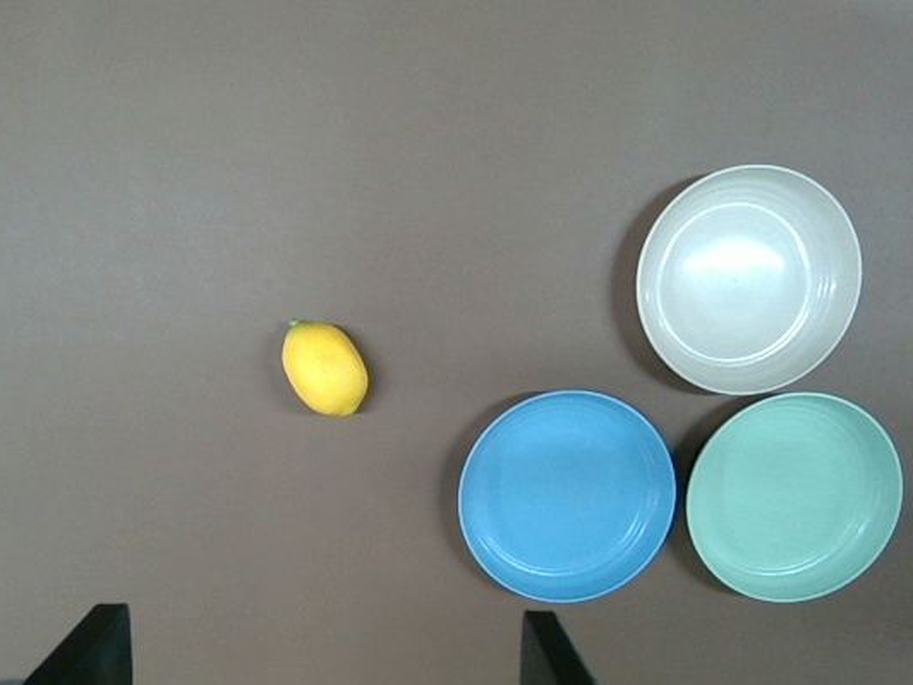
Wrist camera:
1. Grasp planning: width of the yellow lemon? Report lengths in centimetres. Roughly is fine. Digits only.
7
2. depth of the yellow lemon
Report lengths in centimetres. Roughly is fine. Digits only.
55
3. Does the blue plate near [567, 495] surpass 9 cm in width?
Yes
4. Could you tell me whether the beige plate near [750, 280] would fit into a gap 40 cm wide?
Yes
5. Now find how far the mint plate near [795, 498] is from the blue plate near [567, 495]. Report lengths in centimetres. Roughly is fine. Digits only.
22
